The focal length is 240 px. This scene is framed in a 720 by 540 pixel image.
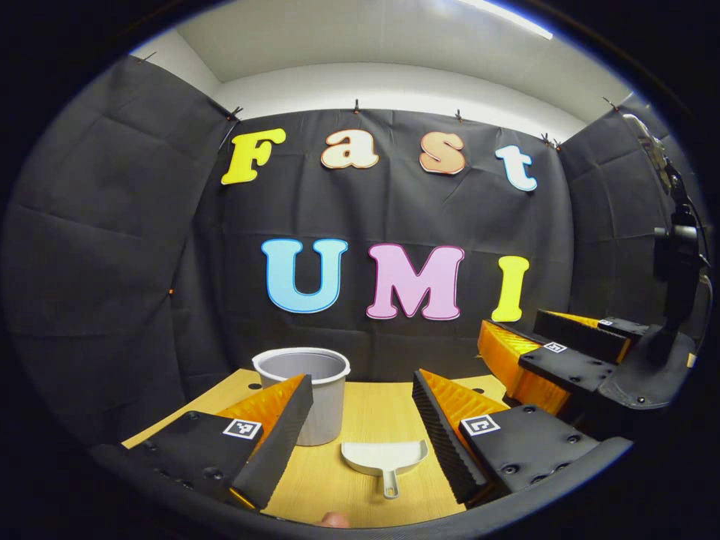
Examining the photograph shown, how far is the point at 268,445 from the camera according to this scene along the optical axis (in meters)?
0.054

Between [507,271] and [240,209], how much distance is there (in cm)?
83.6

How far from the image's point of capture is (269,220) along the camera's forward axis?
65.2cm

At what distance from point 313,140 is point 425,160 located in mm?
356

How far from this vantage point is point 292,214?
0.645 meters

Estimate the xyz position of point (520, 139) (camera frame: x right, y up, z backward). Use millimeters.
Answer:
(598, 554, -617)

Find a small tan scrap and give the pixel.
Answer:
(331,519)

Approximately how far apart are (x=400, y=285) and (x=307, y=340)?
0.310 meters

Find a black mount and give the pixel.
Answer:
(676, 255)

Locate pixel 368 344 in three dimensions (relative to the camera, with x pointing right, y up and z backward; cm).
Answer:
(2.4, -23.3, -63.0)

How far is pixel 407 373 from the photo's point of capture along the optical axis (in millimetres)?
617

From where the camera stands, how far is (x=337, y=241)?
2.061 feet

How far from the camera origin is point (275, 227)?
64.9 cm

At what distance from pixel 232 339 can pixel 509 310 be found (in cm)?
85.1

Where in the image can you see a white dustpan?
(385, 456)

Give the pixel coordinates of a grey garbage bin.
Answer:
(327, 405)

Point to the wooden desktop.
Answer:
(372, 409)

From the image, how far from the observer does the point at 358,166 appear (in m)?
0.624

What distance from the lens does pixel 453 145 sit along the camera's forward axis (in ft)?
2.046
